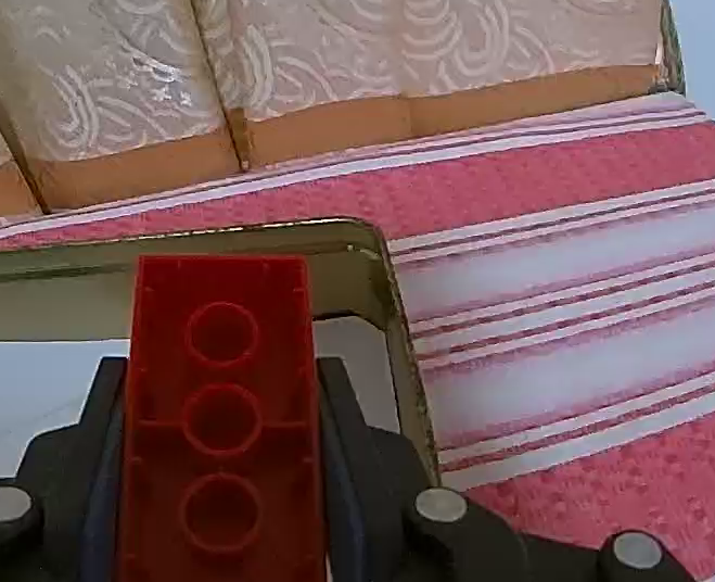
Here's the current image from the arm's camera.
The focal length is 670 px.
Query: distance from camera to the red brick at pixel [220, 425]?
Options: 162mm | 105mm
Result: 105mm
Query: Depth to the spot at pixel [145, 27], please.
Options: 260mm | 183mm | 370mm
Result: 260mm
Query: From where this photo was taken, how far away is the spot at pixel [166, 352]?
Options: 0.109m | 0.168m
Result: 0.109m
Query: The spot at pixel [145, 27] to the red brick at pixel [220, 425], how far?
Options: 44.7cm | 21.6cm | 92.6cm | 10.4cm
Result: 21.6cm
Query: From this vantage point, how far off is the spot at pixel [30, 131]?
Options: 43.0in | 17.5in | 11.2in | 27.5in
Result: 11.2in
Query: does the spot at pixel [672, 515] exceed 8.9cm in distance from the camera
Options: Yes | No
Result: Yes
